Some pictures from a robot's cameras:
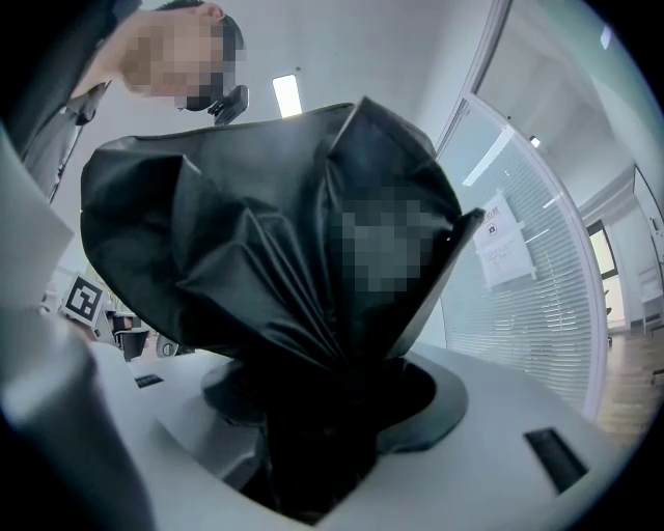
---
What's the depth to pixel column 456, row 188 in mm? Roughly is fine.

About 899 millimeters.

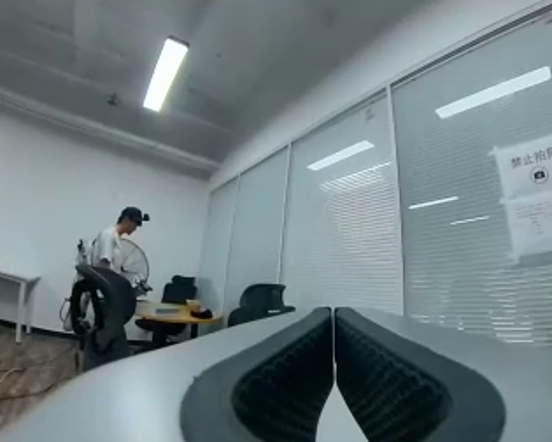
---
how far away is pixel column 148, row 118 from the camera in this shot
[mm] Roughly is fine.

About 3778 millimeters.

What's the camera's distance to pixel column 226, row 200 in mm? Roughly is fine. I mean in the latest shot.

About 3462 millimeters.

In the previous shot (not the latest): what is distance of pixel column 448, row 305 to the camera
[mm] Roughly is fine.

About 1087 millimeters.

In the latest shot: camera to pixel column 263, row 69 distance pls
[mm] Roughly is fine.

About 2909 millimeters.

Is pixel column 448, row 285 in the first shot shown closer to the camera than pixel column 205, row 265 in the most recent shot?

Yep.

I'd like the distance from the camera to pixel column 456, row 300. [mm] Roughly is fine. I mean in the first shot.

About 990 millimeters.

